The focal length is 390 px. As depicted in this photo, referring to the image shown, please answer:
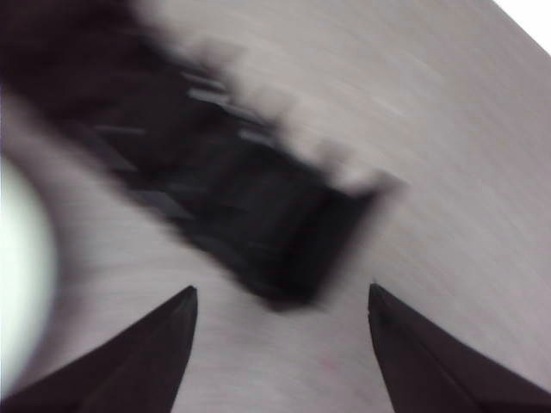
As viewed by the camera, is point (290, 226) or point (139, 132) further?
point (290, 226)

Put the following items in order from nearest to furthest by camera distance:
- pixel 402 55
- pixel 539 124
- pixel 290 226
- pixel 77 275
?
pixel 77 275
pixel 290 226
pixel 402 55
pixel 539 124

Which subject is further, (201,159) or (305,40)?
(305,40)

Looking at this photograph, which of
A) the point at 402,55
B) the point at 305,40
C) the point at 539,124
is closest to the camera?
the point at 305,40

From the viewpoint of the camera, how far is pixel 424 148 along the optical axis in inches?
16.32

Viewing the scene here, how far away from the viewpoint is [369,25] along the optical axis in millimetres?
440

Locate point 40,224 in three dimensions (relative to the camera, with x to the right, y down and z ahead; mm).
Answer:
(-165, 13, 266)

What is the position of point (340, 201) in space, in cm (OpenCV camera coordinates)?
(5.1, -0.3, 34.2)

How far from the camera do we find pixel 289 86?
37.7 cm

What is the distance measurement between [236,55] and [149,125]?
0.405 ft

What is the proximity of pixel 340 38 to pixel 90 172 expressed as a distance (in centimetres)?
28.7

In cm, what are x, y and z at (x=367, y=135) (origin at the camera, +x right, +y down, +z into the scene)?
(8.6, -7.1, 39.3)

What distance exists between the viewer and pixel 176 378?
0.339 ft

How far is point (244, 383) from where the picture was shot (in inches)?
11.19

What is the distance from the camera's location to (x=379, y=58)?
0.430 metres

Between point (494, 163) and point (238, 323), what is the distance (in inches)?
13.50

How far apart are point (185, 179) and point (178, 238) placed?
1.84 inches

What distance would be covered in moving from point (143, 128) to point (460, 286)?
1.048ft

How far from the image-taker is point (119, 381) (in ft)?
0.246

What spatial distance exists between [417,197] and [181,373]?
0.332 meters

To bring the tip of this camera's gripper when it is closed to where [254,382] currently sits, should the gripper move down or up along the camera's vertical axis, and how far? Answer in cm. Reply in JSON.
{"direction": "down", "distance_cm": 10.1}

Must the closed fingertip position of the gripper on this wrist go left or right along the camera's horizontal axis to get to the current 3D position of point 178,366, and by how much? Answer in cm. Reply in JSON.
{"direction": "left", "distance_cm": 2.9}

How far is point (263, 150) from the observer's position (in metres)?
0.336

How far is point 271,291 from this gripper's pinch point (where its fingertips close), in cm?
17.2

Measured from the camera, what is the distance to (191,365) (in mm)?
276

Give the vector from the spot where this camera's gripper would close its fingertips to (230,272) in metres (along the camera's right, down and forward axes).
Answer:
(-0.042, 0.023, 0.179)

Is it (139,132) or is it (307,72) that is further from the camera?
(307,72)
